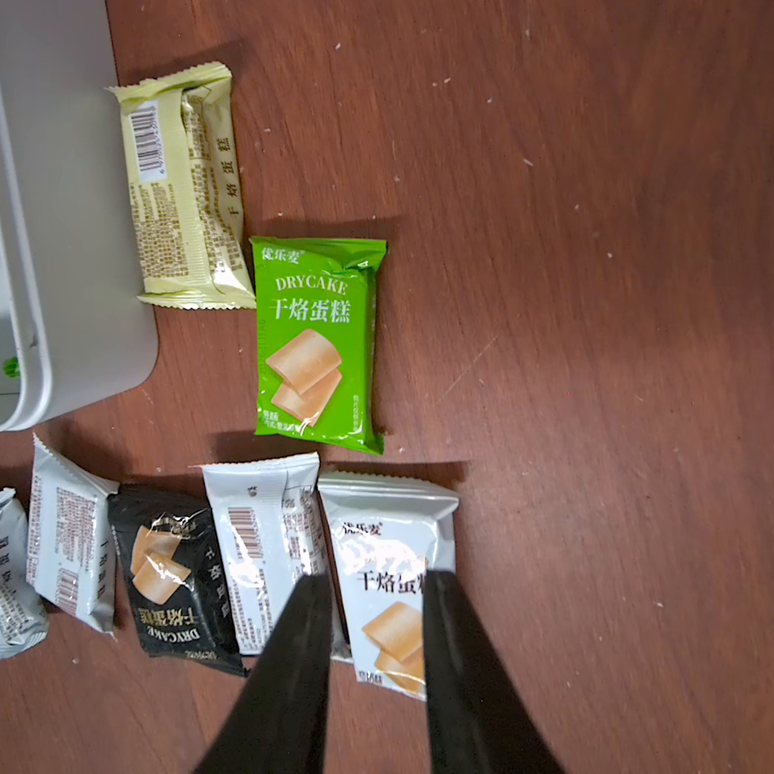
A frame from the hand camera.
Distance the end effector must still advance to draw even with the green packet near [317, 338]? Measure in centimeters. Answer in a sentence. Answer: It's 9.1 cm.
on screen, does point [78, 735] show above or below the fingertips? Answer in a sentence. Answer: In the image, point [78, 735] is below the fingertips.
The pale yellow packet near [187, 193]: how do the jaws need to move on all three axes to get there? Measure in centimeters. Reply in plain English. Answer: 7.3 cm to the left, 4.7 cm up and 11.7 cm forward, gripper frame.
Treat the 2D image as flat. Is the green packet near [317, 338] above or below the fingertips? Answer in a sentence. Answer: In the 2D image, the green packet near [317, 338] is above the fingertips.
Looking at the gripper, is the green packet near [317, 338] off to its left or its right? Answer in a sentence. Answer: For the green packet near [317, 338], it's left.
